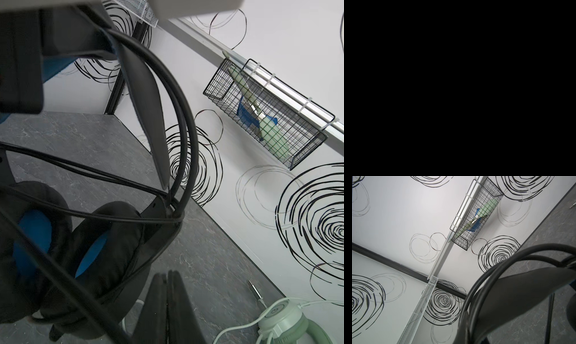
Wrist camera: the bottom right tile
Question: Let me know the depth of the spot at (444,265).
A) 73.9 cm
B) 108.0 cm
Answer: A)

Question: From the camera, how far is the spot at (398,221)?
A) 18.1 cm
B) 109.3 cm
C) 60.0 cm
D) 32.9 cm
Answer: C)

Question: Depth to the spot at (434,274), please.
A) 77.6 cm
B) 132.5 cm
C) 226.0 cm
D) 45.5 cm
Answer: A)

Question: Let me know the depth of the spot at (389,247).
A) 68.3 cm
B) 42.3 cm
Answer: A)

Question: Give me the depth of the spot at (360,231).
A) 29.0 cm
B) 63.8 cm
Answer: B)

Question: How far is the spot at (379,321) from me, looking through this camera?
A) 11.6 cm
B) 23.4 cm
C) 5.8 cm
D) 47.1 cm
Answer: D)

